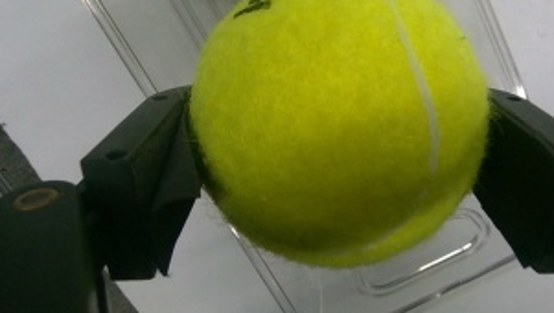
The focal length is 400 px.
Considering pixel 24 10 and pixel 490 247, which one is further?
pixel 490 247

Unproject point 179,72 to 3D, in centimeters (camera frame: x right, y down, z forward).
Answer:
(-4.5, -3.9, 18.9)

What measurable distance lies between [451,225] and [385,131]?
0.156 metres

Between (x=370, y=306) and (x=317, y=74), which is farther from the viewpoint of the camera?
(x=370, y=306)

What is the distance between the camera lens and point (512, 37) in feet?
0.575

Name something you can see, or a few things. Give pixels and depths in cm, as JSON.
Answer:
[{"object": "yellow tennis ball", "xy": [339, 115], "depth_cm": 7.0}]

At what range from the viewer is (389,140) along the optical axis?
0.072 meters

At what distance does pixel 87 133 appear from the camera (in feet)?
0.654

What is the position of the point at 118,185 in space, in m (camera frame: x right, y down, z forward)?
(-0.028, 0.005, 0.074)

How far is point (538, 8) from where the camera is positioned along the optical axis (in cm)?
17.1

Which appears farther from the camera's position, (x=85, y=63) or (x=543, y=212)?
(x=85, y=63)

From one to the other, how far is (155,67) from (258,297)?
0.429 feet

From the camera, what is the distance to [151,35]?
0.185 meters

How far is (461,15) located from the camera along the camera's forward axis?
0.571 feet

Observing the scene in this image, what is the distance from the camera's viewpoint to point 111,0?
0.595ft

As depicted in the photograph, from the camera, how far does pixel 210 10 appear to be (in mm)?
179

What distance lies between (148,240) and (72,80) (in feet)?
0.469

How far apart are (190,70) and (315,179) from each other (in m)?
0.131
